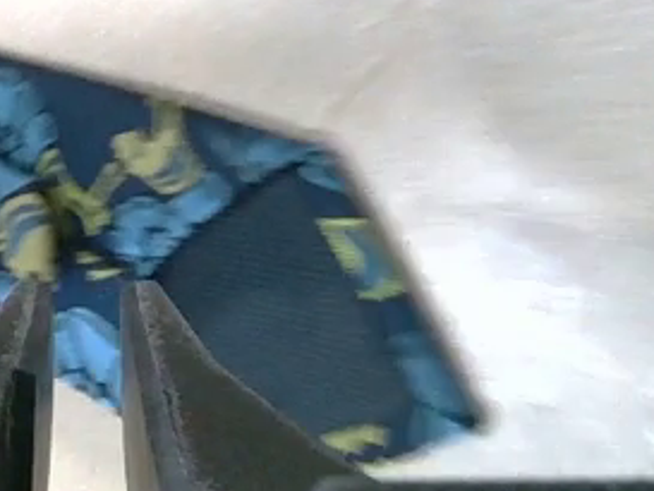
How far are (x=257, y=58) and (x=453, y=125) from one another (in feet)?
0.133

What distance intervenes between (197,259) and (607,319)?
0.255ft

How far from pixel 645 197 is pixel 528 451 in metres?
0.049

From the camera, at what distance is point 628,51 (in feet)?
0.539

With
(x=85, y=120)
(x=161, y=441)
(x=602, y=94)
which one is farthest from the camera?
(x=85, y=120)

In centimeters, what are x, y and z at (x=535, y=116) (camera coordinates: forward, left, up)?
(17.4, -3.2, 2.1)

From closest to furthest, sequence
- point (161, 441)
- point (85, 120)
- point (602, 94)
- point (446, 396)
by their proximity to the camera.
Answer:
point (161, 441)
point (602, 94)
point (446, 396)
point (85, 120)

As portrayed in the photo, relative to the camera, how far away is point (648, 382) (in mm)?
176

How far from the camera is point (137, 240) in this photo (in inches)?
8.50

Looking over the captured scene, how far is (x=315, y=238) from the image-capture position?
0.197m

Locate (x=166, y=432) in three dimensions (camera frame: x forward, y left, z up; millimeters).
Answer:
(90, 14, -16)

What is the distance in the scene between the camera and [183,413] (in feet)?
0.310

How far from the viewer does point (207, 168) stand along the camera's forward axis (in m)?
0.205

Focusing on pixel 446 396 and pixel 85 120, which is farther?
pixel 85 120

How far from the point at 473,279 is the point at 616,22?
0.159 ft

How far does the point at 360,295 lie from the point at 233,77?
0.048m

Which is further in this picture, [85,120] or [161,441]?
[85,120]

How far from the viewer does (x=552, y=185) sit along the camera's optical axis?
6.91 inches

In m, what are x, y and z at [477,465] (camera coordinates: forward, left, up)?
(0.196, -0.025, -0.039)

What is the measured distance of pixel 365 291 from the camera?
0.195m

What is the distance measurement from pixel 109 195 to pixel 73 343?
1.55 inches

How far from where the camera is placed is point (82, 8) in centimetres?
21.8

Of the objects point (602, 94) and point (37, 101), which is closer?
point (602, 94)
